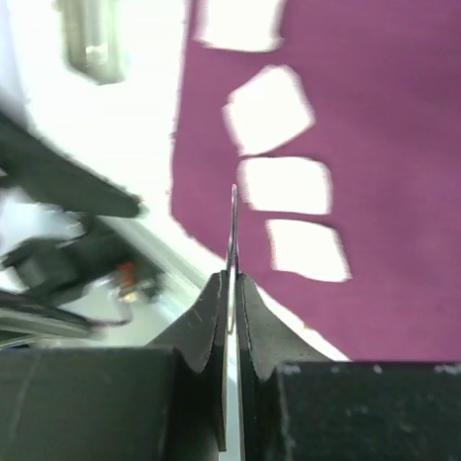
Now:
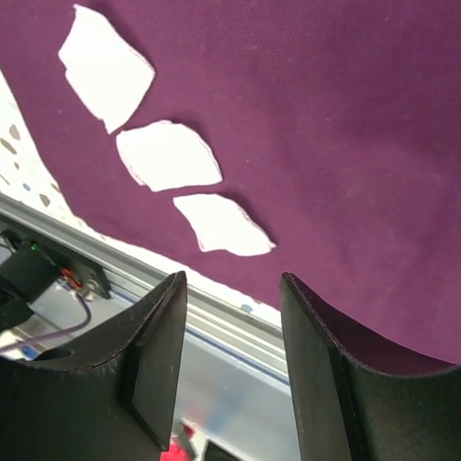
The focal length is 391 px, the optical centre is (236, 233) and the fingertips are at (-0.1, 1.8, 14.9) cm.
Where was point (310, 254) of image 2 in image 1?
[378, 290]
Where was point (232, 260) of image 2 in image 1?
[301, 283]
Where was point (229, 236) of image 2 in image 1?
[308, 261]
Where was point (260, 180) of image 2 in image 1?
[360, 220]
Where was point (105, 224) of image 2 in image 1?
[196, 229]
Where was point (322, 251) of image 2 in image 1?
[390, 289]
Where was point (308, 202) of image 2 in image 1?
[394, 246]
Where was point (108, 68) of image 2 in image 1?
[272, 111]
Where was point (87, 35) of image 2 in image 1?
[268, 85]
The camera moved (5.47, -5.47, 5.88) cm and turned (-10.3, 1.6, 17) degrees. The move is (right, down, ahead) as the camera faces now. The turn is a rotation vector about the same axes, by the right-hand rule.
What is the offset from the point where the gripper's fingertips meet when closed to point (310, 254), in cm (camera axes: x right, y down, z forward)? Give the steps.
Match in image 1: (378, 290)
Lens distortion: small
Corrected for the turn = (378, 290) rotated by (10.3, -1.6, -17) degrees = (366, 178)
Disparity in y = 178 - 254 = -76 px
Pixels from centre = 178 - 233 = -55 px
Depth = (focal length · move down - pixels from centre · move ahead) / disparity = (391 · (-5.47) - (-55) · 5.88) / (-76) = (-2138.77 - (-323.4)) / (-76) = -1815.37 / (-76) = 23.9 cm
Right of the camera = (x - centre x) · depth / focal length = (310 - 236) · 23.9 / 391 = 4.5 cm
Down from the camera = (y - centre y) · depth / focal length = (254 - 233) · 23.9 / 391 = 1.3 cm
Offset = (right, down, depth) - fingertips = (4.5, 1.3, 23.9) - (-0.1, 1.8, 14.9) = (4.6, -0.5, 9.0) cm
If I closed now, would that point be between the fingertips? no
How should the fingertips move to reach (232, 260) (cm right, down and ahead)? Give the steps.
Match in image 1: (301, 283)
Lens distortion: small
Corrected for the turn = (301, 283) rotated by (10.3, -1.6, -17) degrees = (291, 194)
Disparity in y = 194 - 260 = -66 px
Pixels from centre = 194 - 233 = -39 px
Depth = (focal length · move down - pixels from centre · move ahead) / disparity = (391 · (-5.47) - (-39) · 5.88) / (-66) = (-2138.77 - (-229.32)) / (-66) = -1909.45 / (-66) = 28.9 cm
Right of the camera = (x - centre x) · depth / focal length = (232 - 236) · 28.9 / 391 = -0.3 cm
Down from the camera = (y - centre y) · depth / focal length = (260 - 233) · 28.9 / 391 = 2.0 cm
Offset = (right, down, depth) - fingertips = (-0.3, 2.0, 28.9) - (-0.1, 1.8, 14.9) = (-0.2, 0.2, 14.0) cm
If I closed now, would that point be between the fingertips? no
